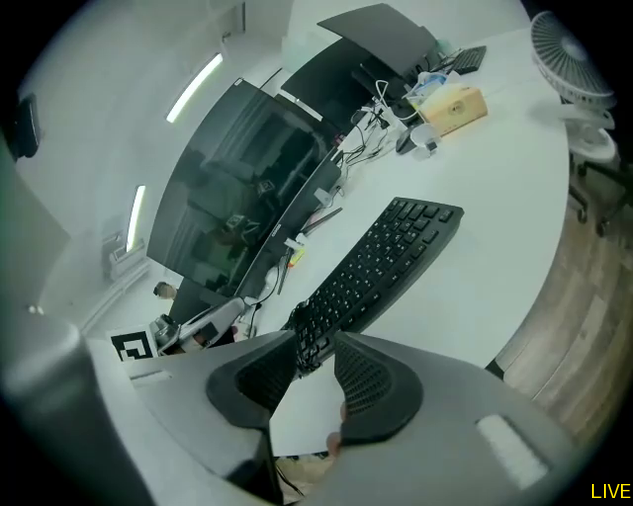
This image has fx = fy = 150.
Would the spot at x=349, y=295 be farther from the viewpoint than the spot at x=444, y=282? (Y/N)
Y
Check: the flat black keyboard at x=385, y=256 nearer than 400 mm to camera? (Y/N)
Y
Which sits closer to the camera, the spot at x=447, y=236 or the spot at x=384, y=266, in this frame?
the spot at x=447, y=236
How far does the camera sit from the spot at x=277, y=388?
approximately 79 mm
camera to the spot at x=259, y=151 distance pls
approximately 339 mm
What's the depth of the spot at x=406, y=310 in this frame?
approximately 143 mm
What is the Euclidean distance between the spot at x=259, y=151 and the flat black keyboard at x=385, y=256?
approximately 404 mm
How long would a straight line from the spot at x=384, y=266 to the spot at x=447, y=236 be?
approximately 75 mm
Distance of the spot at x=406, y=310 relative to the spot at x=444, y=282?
approximately 50 mm
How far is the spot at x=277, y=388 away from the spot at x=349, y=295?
approximately 139 mm
